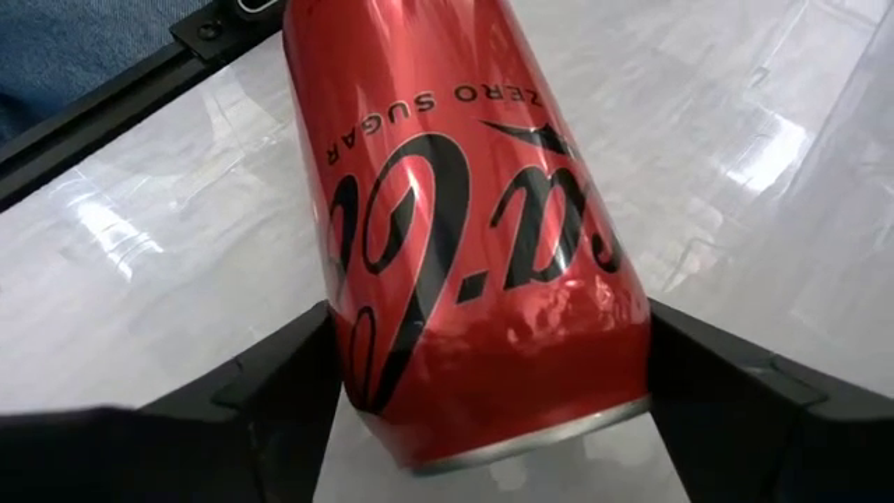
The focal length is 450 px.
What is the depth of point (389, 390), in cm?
7.9
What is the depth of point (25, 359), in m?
0.128
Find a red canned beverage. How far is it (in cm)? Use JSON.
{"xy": [489, 302], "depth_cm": 7.6}
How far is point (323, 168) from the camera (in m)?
0.099
